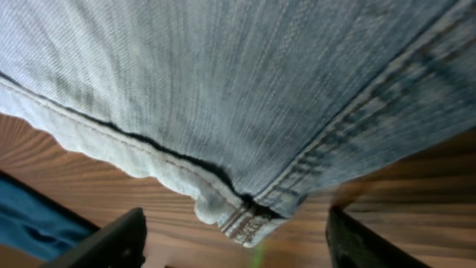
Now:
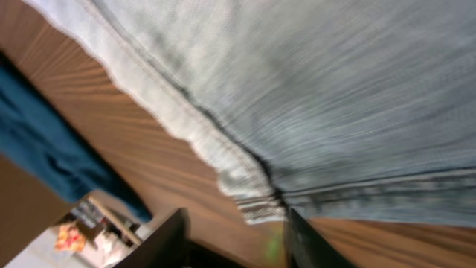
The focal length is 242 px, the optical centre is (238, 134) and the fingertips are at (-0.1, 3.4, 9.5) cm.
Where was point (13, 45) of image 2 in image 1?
out of view
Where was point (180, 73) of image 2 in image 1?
[96, 108]
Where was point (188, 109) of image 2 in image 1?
[123, 140]
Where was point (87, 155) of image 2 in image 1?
[62, 217]
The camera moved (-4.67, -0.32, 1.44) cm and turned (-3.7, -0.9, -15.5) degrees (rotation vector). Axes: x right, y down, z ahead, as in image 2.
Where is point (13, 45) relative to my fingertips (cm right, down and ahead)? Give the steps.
Match in image 1: out of view, so can't triangulate
Estimated depth ≈ 20.7 cm
Right of the camera ≈ -19.5 cm
Down from the camera ≈ -7.7 cm
Offset = (right, down, depth) − fingertips = (-19.5, -7.7, 20.7) − (-0.1, 3.4, 9.5) = (-19.4, -11.1, 11.2) cm
Between the fingers? no
